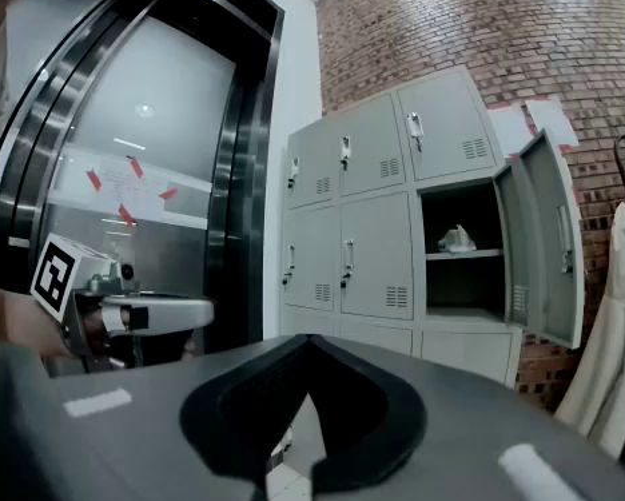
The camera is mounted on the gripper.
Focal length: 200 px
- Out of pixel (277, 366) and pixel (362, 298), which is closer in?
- Pixel (277, 366)
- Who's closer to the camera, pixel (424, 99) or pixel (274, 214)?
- Pixel (424, 99)
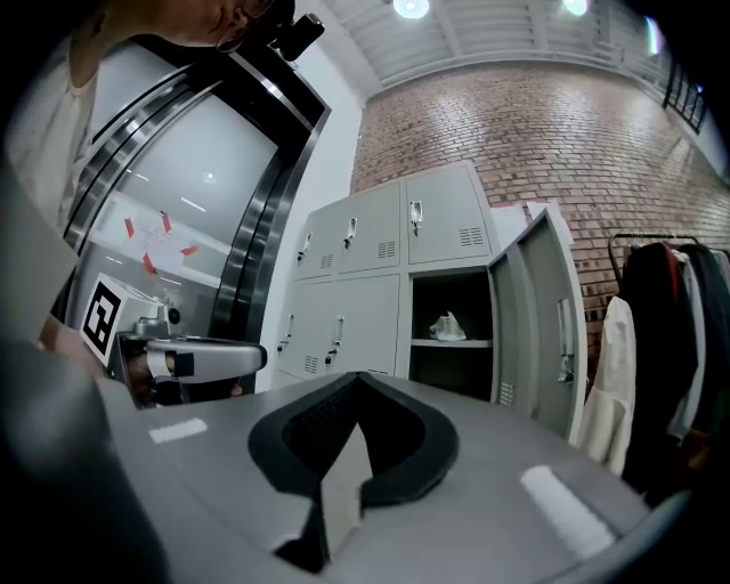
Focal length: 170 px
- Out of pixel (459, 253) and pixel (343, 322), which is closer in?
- Pixel (459, 253)
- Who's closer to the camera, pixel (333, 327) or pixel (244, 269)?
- Pixel (333, 327)
